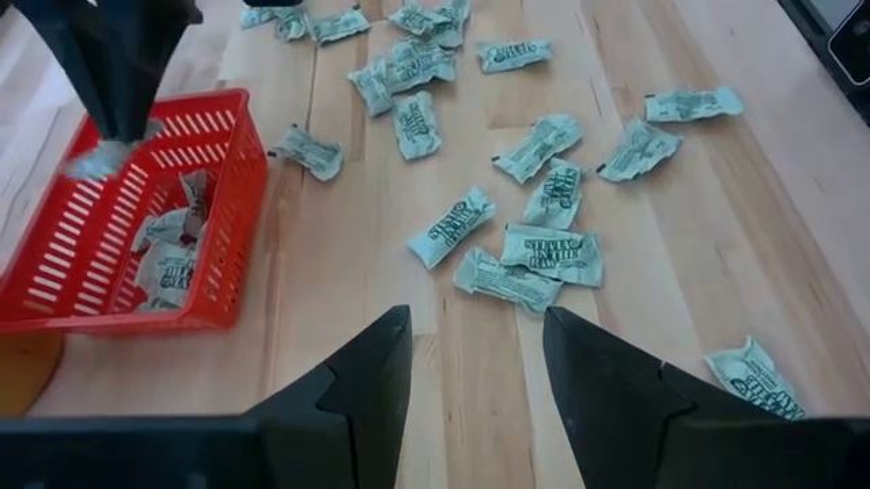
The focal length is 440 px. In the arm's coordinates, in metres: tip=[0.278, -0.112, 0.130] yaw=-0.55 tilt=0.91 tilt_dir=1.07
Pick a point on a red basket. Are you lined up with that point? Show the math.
Red basket: pixel (71, 292)
Where the gripper would land if it went straight down: (478, 424)
Error right in the image ~ -0.232 m
Error up in the image ~ 0.070 m
Image right, in the arm's axes = (cos(yaw), sin(yaw)) = (cos(-0.55), sin(-0.55)) = (0.853, -0.523)
Image up, in the arm's axes = (-sin(yaw), cos(yaw)) = (0.523, 0.853)
Move = error right * image right + error up * image up = -0.232 * (0.853, -0.523) + 0.070 * (0.523, 0.853) = (-0.161, 0.181) m
New position = tip + move = (0.278, -0.112) + (-0.161, 0.181) = (0.117, 0.069) m
Length of the move = sqrt((-0.161)**2 + 0.181**2) = 0.242 m
Lined up (within 0.02 m)? 0.242 >= 0.02, so no
